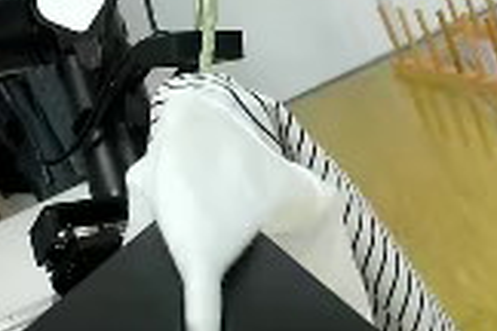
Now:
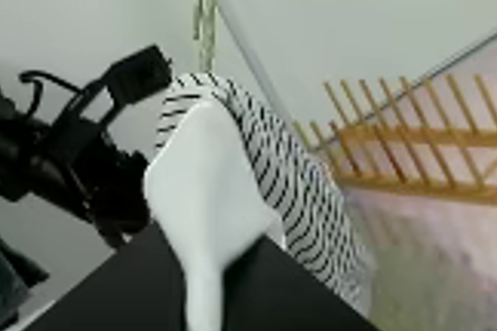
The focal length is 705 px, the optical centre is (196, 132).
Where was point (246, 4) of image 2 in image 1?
out of view
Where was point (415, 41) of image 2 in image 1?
out of view
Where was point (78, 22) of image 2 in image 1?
out of view
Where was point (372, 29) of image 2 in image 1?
out of view
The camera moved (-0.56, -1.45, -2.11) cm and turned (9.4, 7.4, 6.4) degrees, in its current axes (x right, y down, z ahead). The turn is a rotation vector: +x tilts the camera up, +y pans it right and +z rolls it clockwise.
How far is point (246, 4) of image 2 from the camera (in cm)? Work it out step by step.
Match in image 1: out of view, so can't triangulate
Depth ≈ 120.7 cm
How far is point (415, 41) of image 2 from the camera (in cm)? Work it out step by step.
Match in image 1: out of view, so can't triangulate
Depth ≈ 121.5 cm
